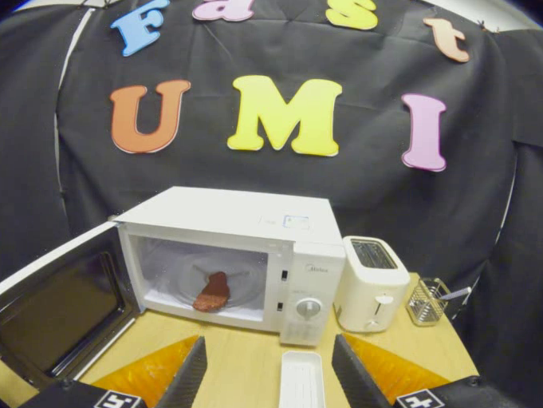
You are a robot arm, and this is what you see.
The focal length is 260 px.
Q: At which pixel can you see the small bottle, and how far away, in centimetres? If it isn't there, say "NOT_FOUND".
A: NOT_FOUND
Q: How far is it from the spot at (316, 390) over to the empty white rectangular tray near (302, 384)? No need to be exact. If it isn't there, say "NOT_FOUND".
A: 3 cm
Q: Distance between the spot at (430, 393) and the spot at (137, 314) please
No need to be exact.
A: 57 cm
Q: Where in the image can you see a white toaster? If it isn't there, say "NOT_FOUND".
A: (372, 292)
Q: Point to a white microwave, then give the depth in centimetres. If it isn't there, say "NOT_FOUND".
A: (234, 222), 44 cm
Q: Could you estimate how far the spot at (214, 354) is from the camera? No need to be exact.
A: 39 cm
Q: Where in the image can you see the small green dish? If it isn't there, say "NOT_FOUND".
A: NOT_FOUND
